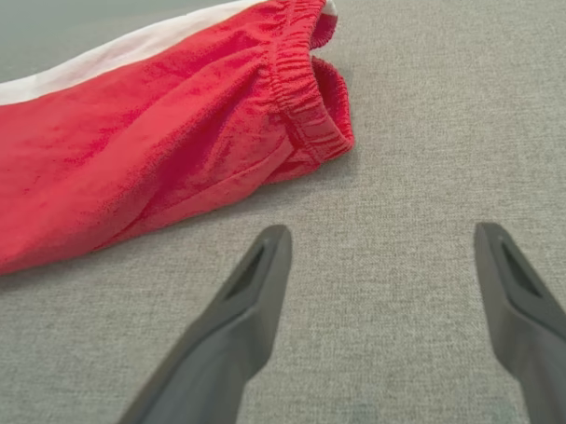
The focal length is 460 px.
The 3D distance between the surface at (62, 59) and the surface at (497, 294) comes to 41.9 centimeters.
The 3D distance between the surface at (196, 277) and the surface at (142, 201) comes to 4.1 centimeters.
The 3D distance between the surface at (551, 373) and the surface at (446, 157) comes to 15.9 centimeters.
